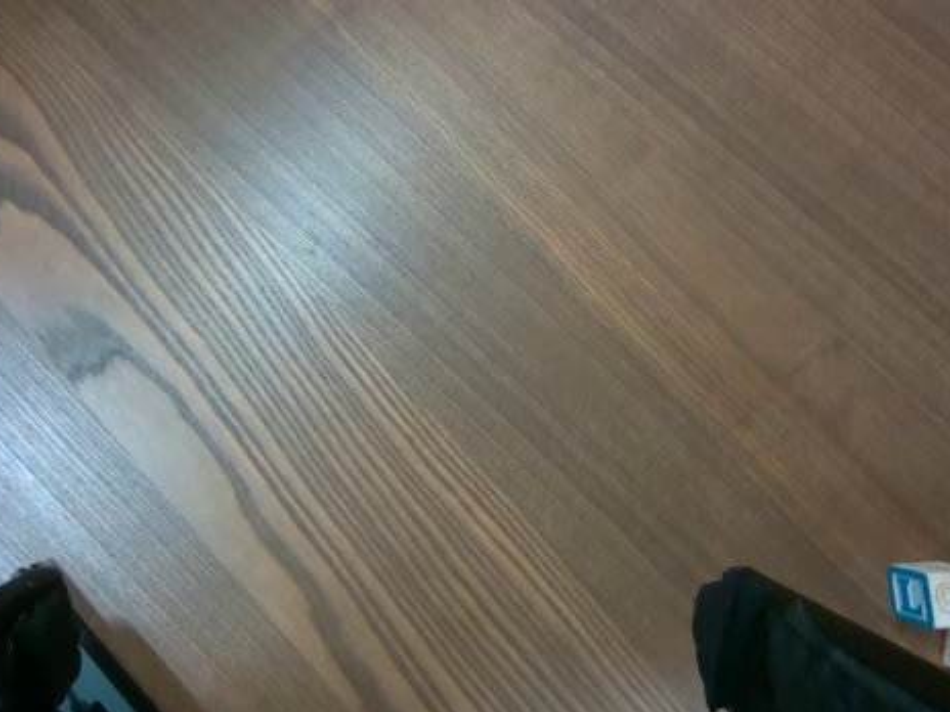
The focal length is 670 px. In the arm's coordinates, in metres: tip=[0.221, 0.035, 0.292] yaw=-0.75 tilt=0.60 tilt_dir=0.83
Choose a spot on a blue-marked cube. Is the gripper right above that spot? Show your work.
Blue-marked cube: pixel (940, 594)
Where the gripper would land: (397, 498)
Gap right in the image ≈ 0.296 m
Gap up in the image ≈ -0.048 m
Image right, in the arm's axes = (cos(yaw), sin(yaw)) = (cos(-0.75), sin(-0.75)) = (0.732, -0.682)
Image up, in the arm's axes = (-sin(yaw), cos(yaw)) = (0.682, 0.732)
Move = gap right × image right + gap up × image up = 0.296 × (0.732, -0.682) + (-0.048) × (0.682, 0.732) = (0.184, -0.237) m
Target = tip + move = (0.221, 0.035) + (0.184, -0.237) = (0.405, -0.202) m
Length of the move = √(0.184² + (-0.237)²) = 0.300 m
Lined up (within 0.02 m)? 0.300 ≥ 0.02, so no
